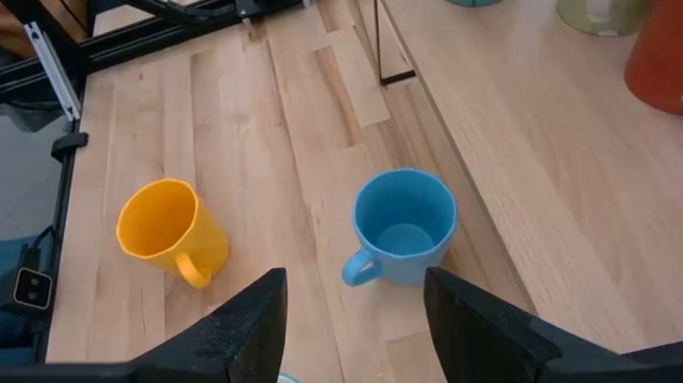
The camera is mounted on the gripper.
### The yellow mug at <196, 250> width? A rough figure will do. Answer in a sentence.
The width across the yellow mug at <196, 250> works out to 0.08 m.

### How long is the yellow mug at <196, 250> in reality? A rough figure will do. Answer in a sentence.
The object referred to as the yellow mug at <196, 250> is roughly 0.12 m long.

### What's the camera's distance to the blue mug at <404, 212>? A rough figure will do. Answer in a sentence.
The blue mug at <404, 212> has a depth from the camera of 0.40 m.

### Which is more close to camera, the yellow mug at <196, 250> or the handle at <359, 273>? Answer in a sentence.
The yellow mug at <196, 250> and the handle at <359, 273> differ in depth, and the closer of them is the handle.

